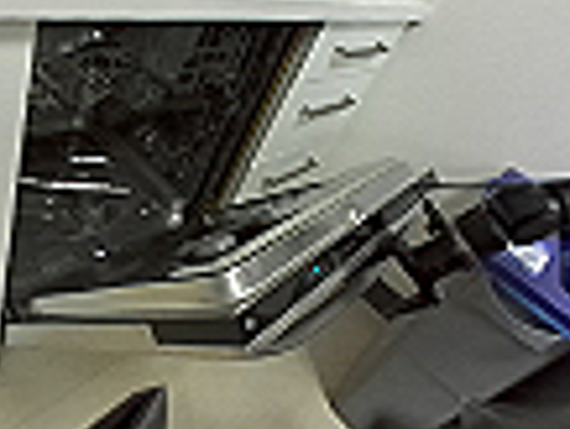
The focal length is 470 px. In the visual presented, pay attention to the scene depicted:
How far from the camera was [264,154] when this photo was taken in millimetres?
1135

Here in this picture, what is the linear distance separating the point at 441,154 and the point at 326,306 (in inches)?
38.51

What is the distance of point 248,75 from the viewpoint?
98.6 cm

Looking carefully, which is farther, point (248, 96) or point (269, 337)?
point (248, 96)

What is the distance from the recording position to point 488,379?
997 millimetres

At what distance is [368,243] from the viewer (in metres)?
0.644

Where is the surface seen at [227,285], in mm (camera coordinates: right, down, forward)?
(-62, 76, 508)

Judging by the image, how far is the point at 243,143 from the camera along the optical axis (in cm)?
110.4

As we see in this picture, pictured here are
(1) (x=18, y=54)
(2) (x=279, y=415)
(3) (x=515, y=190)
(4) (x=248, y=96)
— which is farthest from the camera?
(2) (x=279, y=415)

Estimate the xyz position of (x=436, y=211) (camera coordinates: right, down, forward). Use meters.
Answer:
(0.212, -0.004, 0.702)

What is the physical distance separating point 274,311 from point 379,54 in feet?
3.178

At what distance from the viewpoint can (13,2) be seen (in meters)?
0.457

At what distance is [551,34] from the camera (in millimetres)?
1240

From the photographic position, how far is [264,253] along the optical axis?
0.530 meters

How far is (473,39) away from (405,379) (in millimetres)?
894

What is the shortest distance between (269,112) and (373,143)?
56.4cm

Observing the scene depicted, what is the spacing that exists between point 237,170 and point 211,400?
0.592 metres

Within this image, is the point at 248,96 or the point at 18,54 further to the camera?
the point at 248,96

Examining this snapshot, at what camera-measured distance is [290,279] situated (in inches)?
21.34

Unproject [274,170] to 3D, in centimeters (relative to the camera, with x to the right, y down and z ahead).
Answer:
(-2.9, -11.5, 123.5)

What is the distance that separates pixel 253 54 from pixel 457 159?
755mm

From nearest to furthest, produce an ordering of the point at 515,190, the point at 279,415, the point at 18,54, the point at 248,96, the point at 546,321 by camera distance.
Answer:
the point at 18,54 → the point at 515,190 → the point at 546,321 → the point at 248,96 → the point at 279,415

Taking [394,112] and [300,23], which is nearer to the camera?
[300,23]
